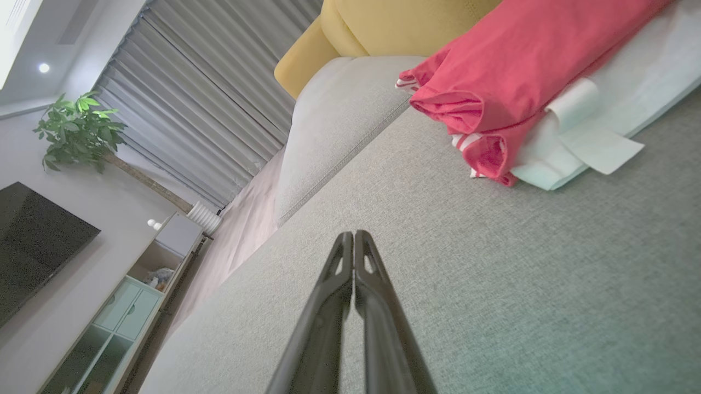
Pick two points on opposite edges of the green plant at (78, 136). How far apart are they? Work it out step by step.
Physical span ≈ 65.3 cm
Opposite edges: (77, 163), (81, 95)
Span in pixels = √((81 - 77)² + (163 - 95)²) = 68 px
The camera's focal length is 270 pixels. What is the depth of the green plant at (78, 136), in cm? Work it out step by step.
Depth = focal length · physical span / span in pixels = 270 · 65.3 / 68 = 259.3 cm
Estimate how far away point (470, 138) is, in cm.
18.9
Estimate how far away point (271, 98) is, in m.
3.329
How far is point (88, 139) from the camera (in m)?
2.492
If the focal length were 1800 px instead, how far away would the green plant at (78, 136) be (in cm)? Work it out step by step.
Depth = focal length · physical span / span in pixels = 1800 · 65.3 / 68 = 1728.5 cm
